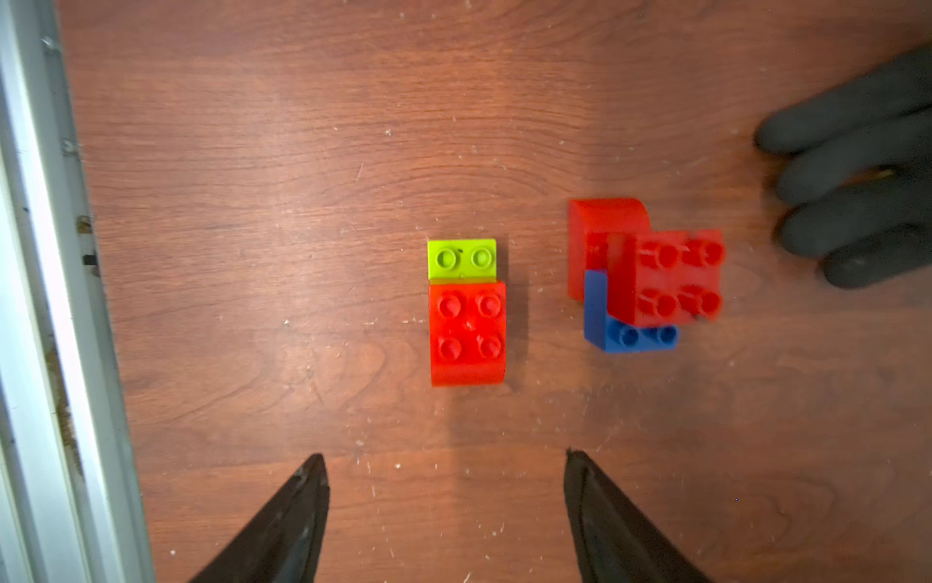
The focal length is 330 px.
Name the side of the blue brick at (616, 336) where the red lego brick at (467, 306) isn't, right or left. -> Right.
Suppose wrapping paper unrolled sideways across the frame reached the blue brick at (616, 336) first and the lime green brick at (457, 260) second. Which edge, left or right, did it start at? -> Right.
